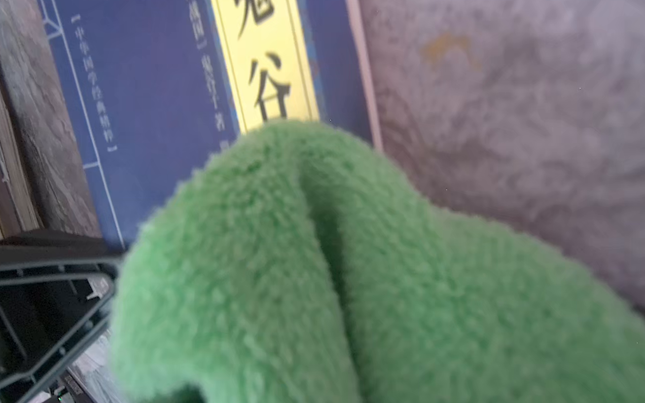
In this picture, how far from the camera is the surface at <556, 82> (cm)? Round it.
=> 6
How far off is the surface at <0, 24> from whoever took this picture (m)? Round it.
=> 0.20
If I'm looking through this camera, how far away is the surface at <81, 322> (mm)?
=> 141
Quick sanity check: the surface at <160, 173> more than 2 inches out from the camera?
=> Yes.
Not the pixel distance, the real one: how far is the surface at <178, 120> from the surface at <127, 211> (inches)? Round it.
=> 2
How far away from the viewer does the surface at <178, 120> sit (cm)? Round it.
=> 11
